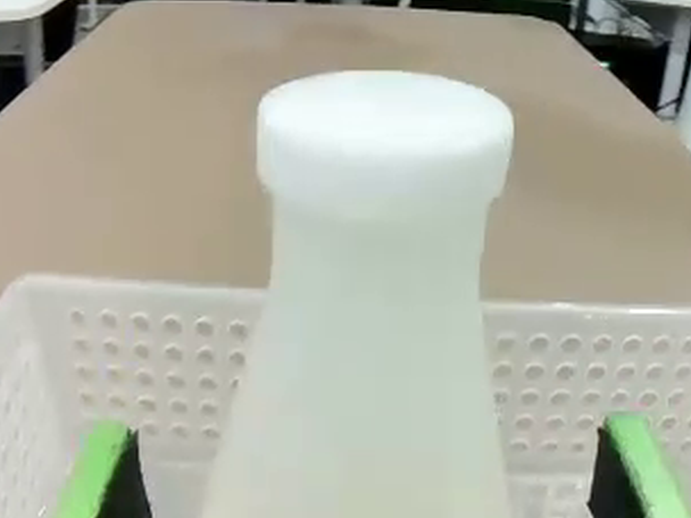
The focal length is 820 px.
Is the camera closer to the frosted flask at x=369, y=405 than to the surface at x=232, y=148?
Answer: yes
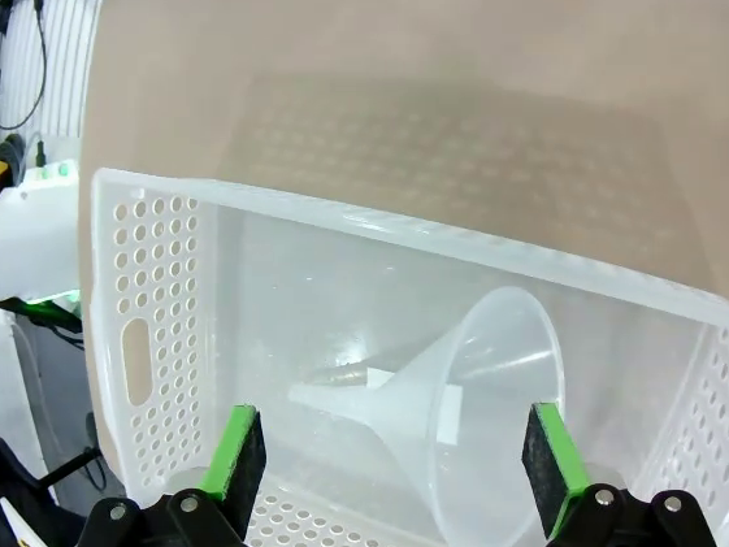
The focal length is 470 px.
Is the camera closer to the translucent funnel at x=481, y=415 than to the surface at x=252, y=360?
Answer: yes
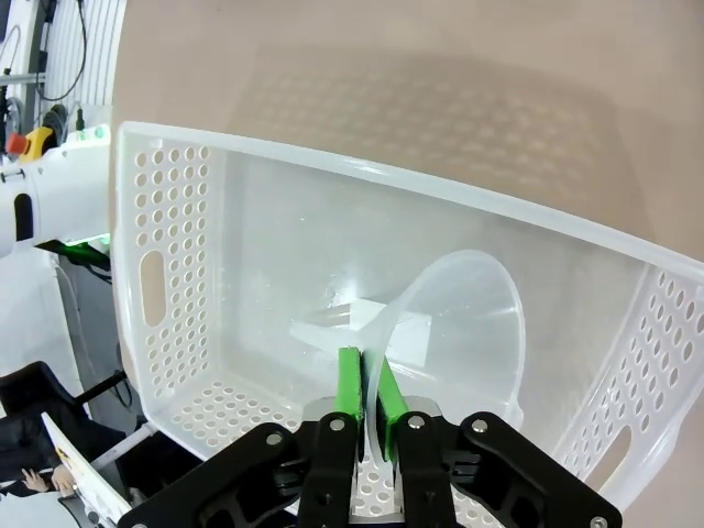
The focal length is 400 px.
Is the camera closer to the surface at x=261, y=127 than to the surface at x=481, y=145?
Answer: no
